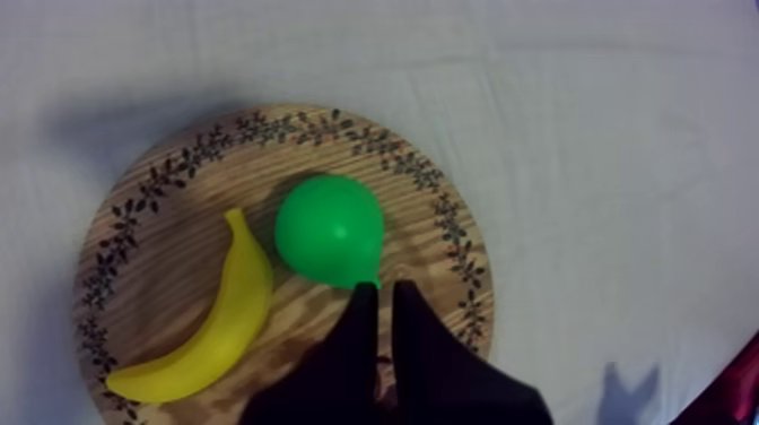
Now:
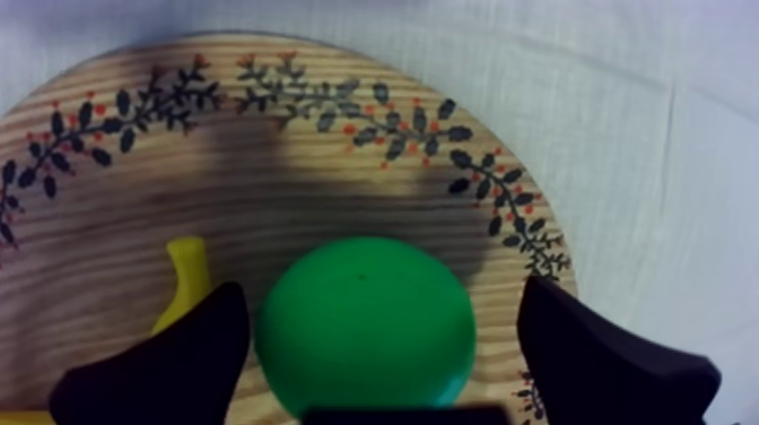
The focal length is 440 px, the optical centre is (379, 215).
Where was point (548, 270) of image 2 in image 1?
[429, 181]
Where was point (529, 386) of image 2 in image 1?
[456, 261]
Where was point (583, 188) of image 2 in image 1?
[440, 133]
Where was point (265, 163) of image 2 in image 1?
[260, 165]
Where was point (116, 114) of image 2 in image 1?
[184, 161]
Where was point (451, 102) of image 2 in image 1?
[337, 110]
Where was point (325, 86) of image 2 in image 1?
[276, 121]
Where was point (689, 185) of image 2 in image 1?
[528, 109]
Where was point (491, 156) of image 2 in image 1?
[367, 129]
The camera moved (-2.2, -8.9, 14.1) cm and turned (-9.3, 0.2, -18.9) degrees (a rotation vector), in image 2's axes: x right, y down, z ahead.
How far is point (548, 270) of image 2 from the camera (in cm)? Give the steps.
Same point in image 1: (429, 181)
Lens distortion: too large to triangulate
Depth by eye ≈ 18.2 cm
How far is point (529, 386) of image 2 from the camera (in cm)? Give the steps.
Same point in image 1: (456, 261)
Lens distortion: too large to triangulate
Depth by eye ≈ 20.4 cm
